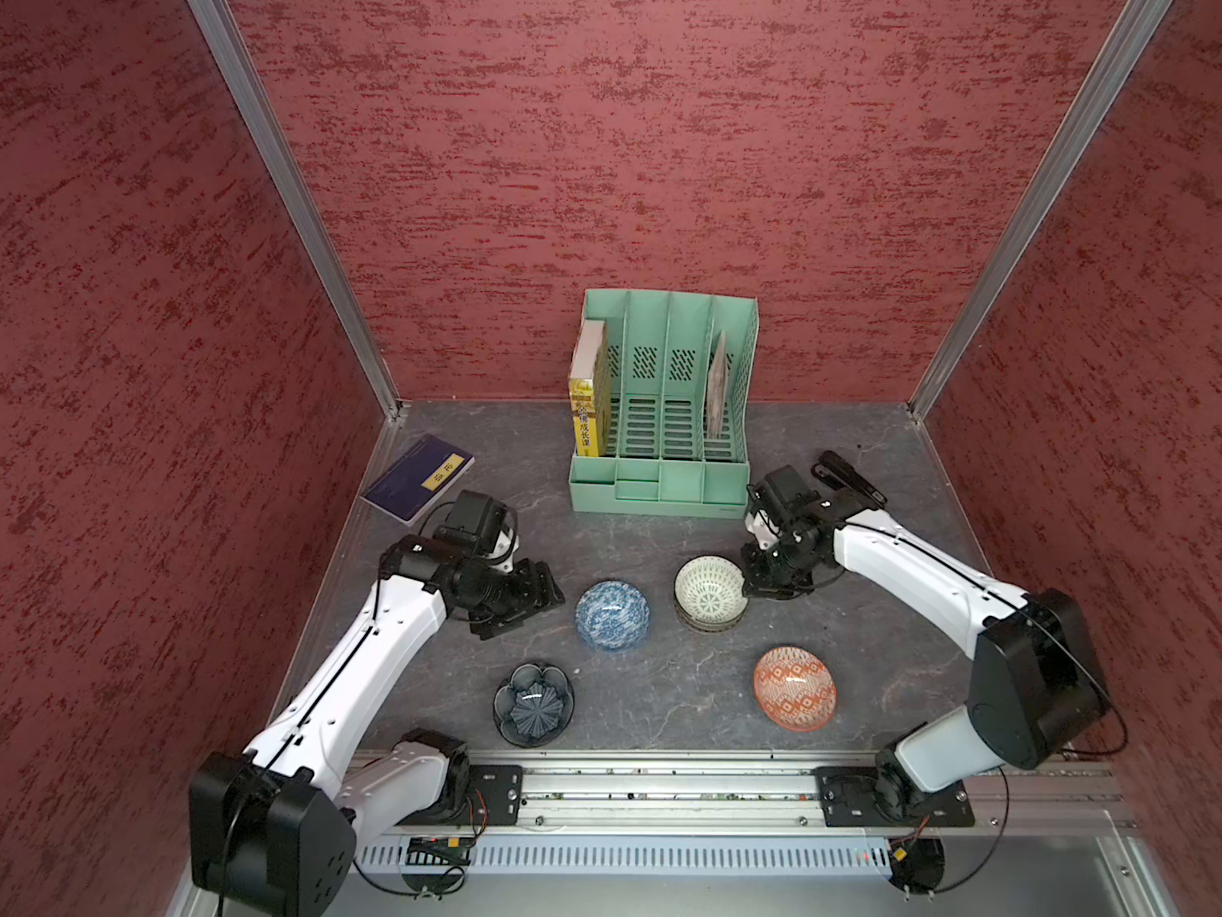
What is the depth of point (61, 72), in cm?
54.0
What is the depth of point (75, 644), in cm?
56.1
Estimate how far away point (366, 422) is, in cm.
117.8
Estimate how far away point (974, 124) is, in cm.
82.7
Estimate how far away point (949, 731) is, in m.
0.561
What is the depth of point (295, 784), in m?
0.390
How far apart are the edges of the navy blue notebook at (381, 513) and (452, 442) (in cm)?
19.8
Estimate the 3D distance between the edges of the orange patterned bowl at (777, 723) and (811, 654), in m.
0.112
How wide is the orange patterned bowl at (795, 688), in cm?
12.1
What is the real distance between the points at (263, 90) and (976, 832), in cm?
142.4
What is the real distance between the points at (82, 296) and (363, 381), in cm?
60.5
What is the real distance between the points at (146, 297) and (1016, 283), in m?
1.285
